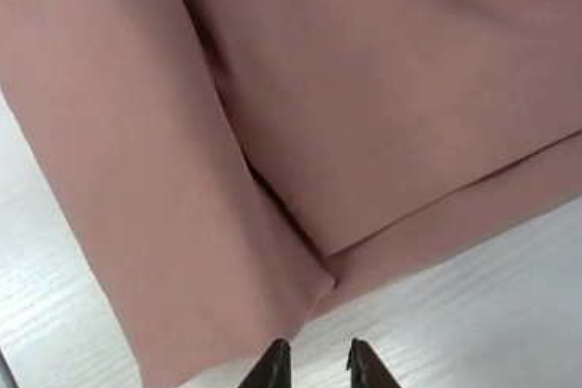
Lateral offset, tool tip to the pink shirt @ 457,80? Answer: right 0.048 metres
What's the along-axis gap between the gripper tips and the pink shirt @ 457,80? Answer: roughly 0.107 metres
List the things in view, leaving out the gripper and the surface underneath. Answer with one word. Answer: Cloth
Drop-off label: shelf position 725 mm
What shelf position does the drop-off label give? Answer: 725 mm
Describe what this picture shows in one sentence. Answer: A dusty pink piece of fabric with folded layers lies on a pale surface, with the dark tips of a gripper at the bottom edge.
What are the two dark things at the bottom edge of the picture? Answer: The gripper's finger tips
